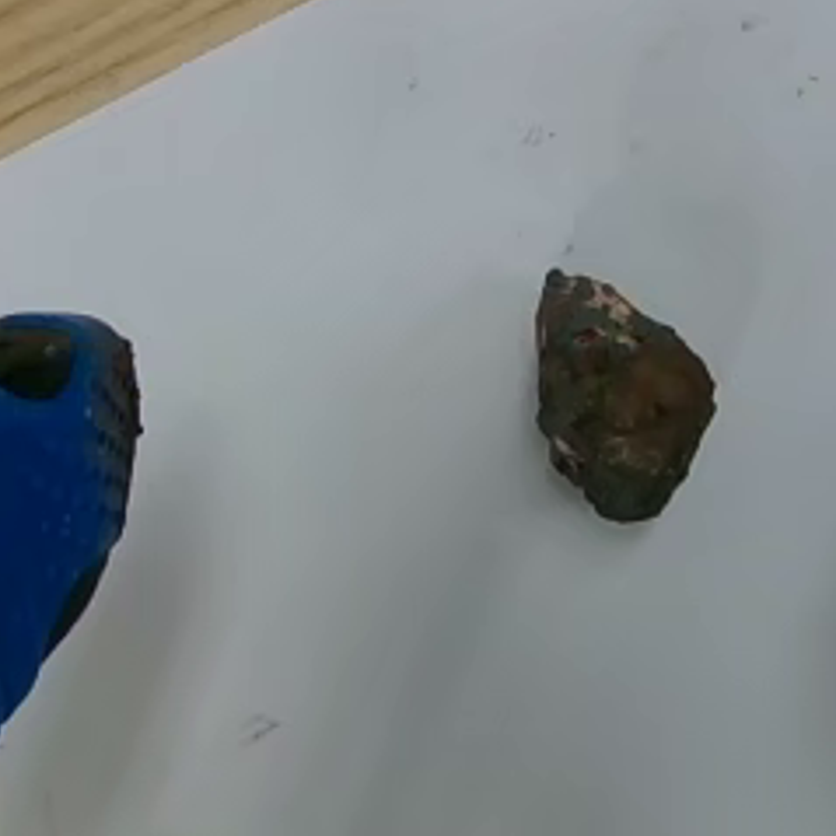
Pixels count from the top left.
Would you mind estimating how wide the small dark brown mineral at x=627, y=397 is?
1.9 centimetres

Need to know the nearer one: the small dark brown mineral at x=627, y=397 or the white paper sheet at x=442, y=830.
The small dark brown mineral

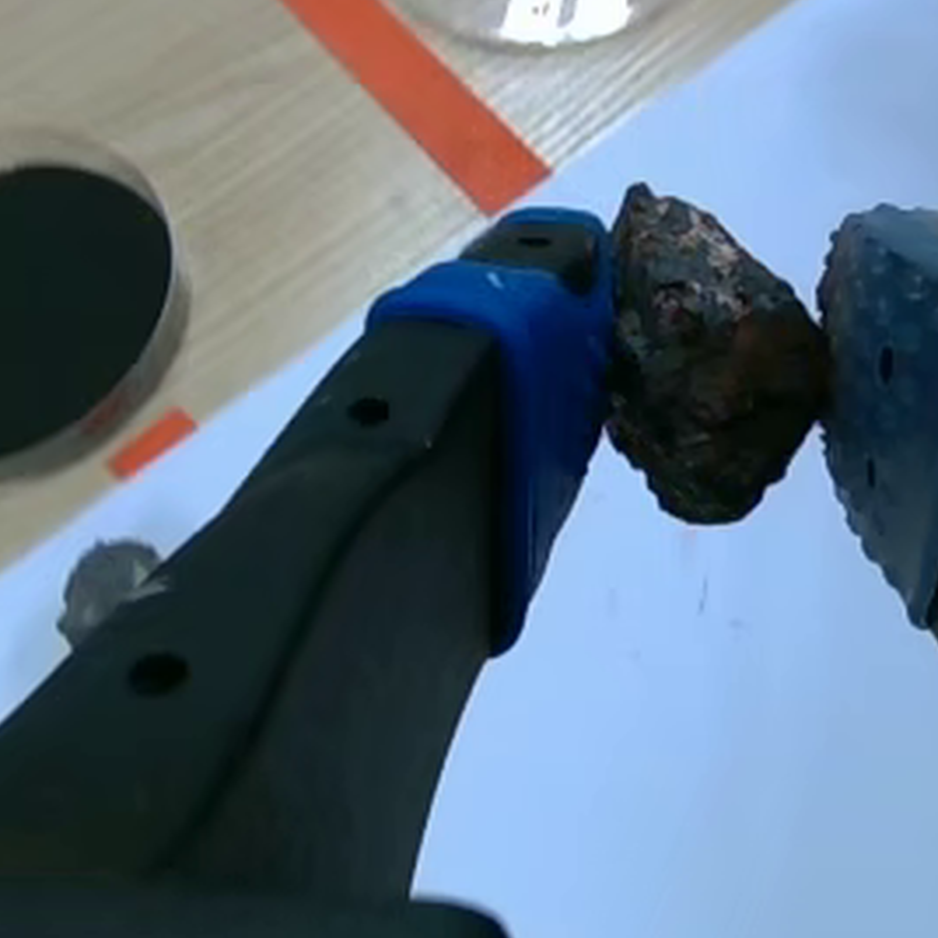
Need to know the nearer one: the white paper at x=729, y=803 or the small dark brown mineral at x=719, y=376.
The small dark brown mineral

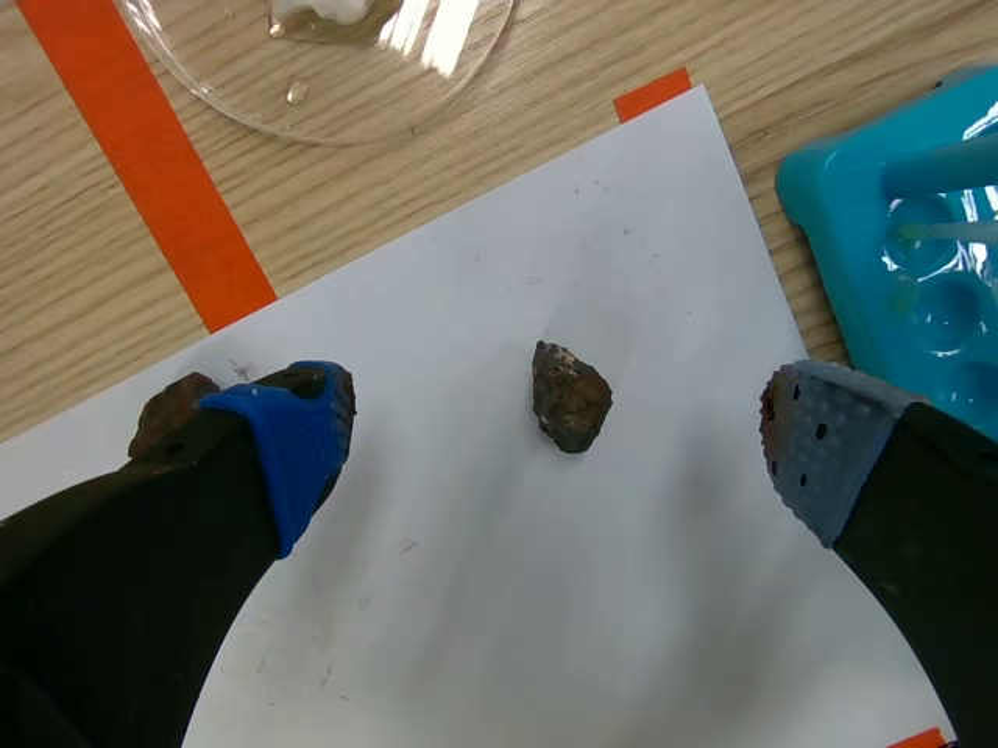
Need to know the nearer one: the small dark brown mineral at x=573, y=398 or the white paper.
The small dark brown mineral

